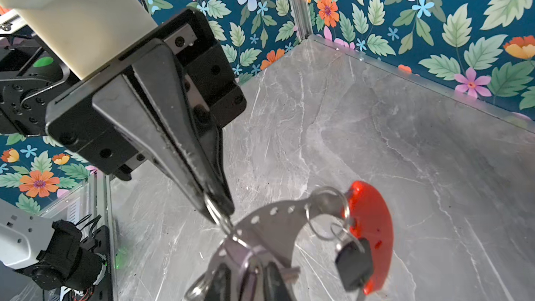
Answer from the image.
To touch the pale lavender tag near 251,279, the robot must shift its gripper 0.003 m to the right, 0.002 m down and 0.001 m back.
